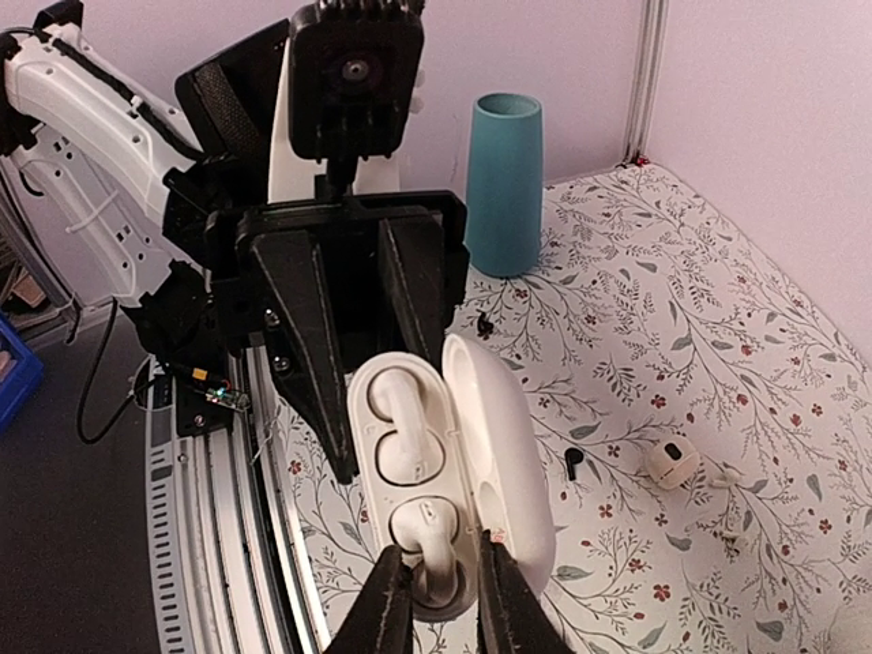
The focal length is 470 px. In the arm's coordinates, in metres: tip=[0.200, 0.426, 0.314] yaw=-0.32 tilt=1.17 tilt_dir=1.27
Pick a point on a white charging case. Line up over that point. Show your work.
White charging case: pixel (450, 463)
Spot straight below the gripper: (444, 562)
Error right in the picture ≈ 0.003 m
Error up in the picture ≈ 0.021 m
Picture right, in the arm's axes = (cos(yaw), sin(yaw)) = (cos(-0.32), sin(-0.32)) = (0.949, -0.315)
Picture up, in the arm's axes = (-sin(yaw), cos(yaw)) = (0.315, 0.949)
Move = error right × picture right + error up × picture up = 0.003 × (0.949, -0.315) + 0.021 × (0.315, 0.949) = (0.009, 0.019) m
New position = tip + move = (0.200, 0.426) + (0.009, 0.019) = (0.209, 0.445) m
Length of the move = √(0.009² + 0.019²) = 0.021 m
Lined up before the move (within 0.02 m)? 0.021 ≥ 0.02, so no
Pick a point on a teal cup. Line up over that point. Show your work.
Teal cup: pixel (504, 184)
Spot straight below the gripper: (444, 562)
Error right in the picture ≈ 0.063 m
Error up in the picture ≈ 0.404 m
Picture right, in the arm's axes = (cos(yaw), sin(yaw)) = (cos(-0.32), sin(-0.32)) = (0.949, -0.315)
Picture up, in the arm's axes = (-sin(yaw), cos(yaw)) = (0.315, 0.949)
Move = error right × picture right + error up × picture up = 0.063 × (0.949, -0.315) + 0.404 × (0.315, 0.949) = (0.187, 0.364) m
New position = tip + move = (0.200, 0.426) + (0.187, 0.364) = (0.387, 0.790) m
Length of the move = √(0.187² + 0.364²) = 0.409 m
Lined up before the move (within 0.02 m)? 0.409 ≥ 0.02, so no
